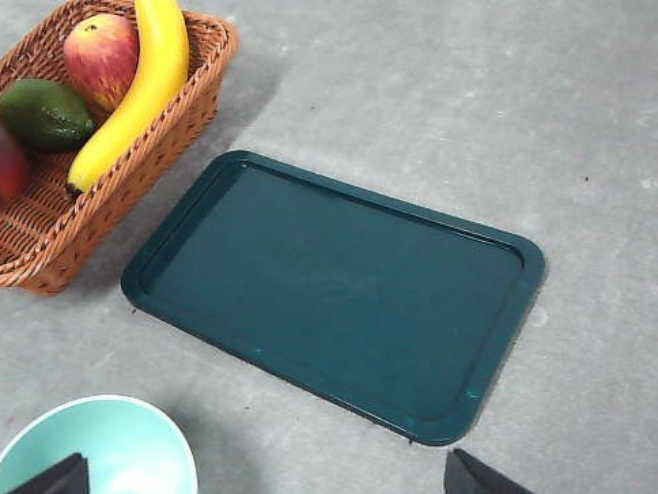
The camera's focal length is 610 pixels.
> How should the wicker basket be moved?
Grip it firmly by the rim and keep it level so the contents don't roll out.
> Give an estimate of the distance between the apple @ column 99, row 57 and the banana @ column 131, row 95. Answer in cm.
About 4.8cm.
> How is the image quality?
Slightly grainy and soft, but clear enough
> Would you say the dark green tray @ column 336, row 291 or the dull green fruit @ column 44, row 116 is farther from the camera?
The dull green fruit.
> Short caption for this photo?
Tray, fruit basket and bowl on a gray surface
